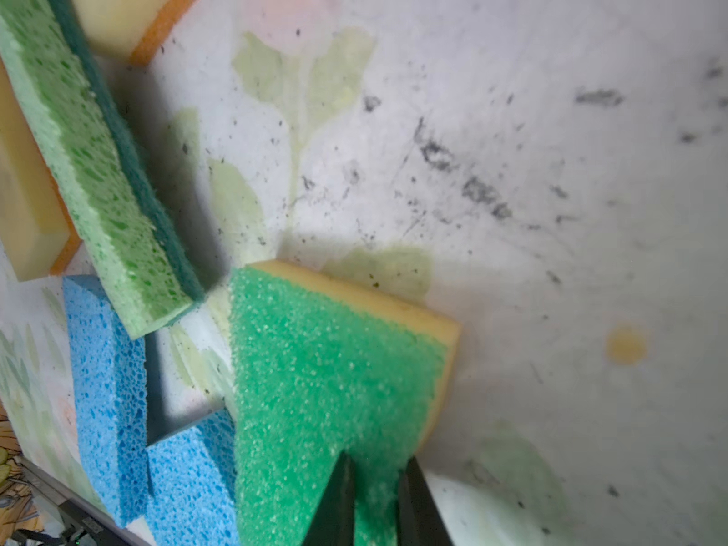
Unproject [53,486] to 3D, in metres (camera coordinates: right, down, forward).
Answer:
(-0.421, 0.270, 0.414)

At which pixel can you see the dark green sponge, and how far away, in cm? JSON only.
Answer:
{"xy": [325, 369], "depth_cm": 8.6}

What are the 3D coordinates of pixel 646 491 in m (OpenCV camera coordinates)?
(0.066, 0.048, 0.067)

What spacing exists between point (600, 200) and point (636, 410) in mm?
45

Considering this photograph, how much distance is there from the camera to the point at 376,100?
0.275 ft

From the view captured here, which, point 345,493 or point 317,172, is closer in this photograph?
point 345,493

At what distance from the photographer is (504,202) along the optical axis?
0.07 meters

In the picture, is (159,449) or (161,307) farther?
(159,449)

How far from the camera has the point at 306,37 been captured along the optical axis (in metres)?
0.09

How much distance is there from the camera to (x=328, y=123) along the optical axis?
3.64 inches

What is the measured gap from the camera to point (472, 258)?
7.8 cm

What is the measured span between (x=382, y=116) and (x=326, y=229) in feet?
0.12

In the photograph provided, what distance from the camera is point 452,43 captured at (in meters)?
0.07

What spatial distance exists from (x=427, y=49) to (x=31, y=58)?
0.385ft

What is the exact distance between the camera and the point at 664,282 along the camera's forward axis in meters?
0.06

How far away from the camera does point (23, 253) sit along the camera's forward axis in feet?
0.63

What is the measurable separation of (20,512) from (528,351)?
79.1 centimetres
